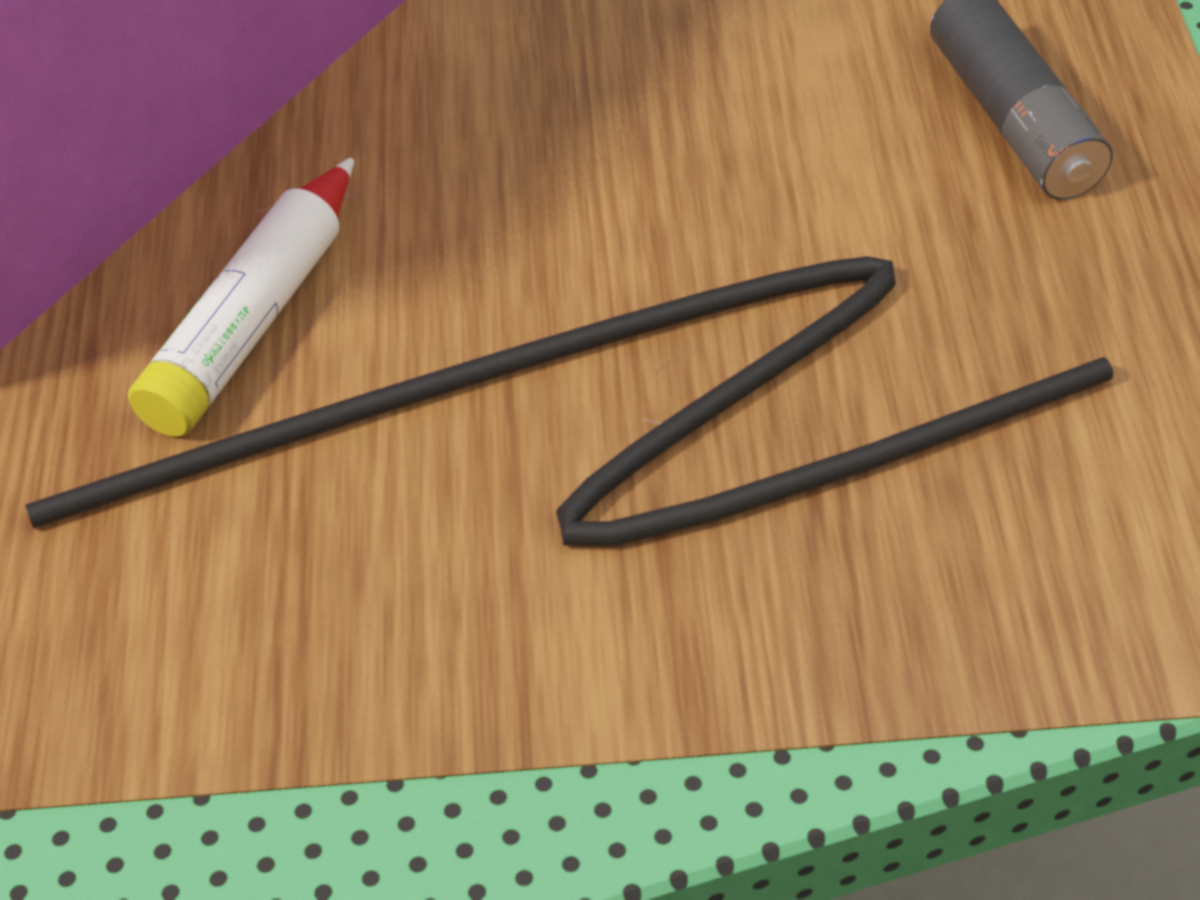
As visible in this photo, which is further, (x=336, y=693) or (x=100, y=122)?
(x=100, y=122)

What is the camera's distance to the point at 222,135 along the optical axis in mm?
570

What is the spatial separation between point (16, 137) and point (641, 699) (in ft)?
0.683

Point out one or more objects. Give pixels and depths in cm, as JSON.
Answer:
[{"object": "marker", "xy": [240, 305], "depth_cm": 51.3}]

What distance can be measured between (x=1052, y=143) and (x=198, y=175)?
23.3cm

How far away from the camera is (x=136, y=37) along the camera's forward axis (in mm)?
523

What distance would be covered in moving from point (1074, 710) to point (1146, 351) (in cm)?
11.1

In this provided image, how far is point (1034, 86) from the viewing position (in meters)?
0.548

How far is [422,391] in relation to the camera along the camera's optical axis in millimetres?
507

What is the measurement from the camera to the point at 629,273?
1.763 ft

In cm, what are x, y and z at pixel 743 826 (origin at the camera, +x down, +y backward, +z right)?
(8.0, -43.0, 3.0)

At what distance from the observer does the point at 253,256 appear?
52.2cm

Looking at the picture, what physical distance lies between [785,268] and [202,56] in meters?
0.167

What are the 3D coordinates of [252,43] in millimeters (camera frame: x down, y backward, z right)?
(-113, -564, -96)

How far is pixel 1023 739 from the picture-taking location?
0.441 meters

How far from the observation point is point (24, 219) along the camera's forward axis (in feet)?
1.692

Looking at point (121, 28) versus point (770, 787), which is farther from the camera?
point (121, 28)

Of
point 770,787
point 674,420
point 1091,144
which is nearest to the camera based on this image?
point 770,787
